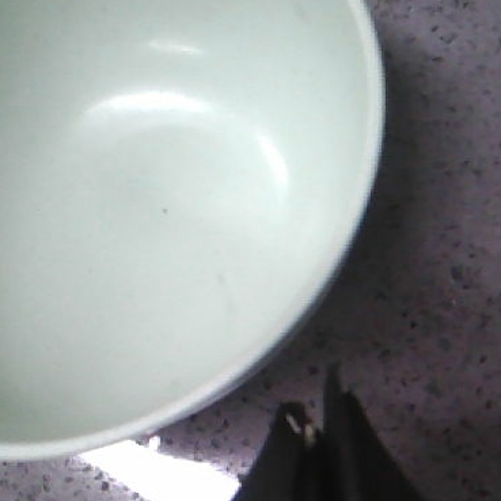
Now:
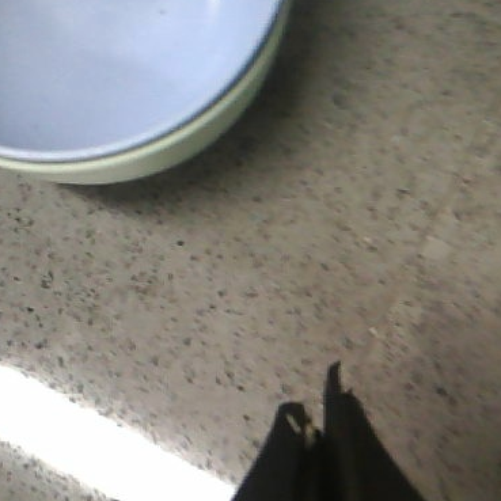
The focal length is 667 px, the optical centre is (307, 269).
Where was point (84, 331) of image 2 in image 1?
out of view
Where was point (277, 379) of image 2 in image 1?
out of view
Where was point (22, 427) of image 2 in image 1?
out of view
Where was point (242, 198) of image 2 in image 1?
hidden
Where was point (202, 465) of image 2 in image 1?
out of view
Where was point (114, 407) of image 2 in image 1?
out of view
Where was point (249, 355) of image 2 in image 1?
out of view
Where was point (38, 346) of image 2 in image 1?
out of view
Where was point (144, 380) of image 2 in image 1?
out of view
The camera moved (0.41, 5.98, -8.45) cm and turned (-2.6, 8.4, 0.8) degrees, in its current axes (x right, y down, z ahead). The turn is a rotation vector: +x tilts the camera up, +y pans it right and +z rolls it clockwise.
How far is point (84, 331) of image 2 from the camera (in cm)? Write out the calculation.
In image 1: out of view, so can't triangulate
Estimated depth ~ 24.2 cm
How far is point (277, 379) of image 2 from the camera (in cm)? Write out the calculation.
In image 1: out of view, so can't triangulate
Estimated depth ~ 23.6 cm
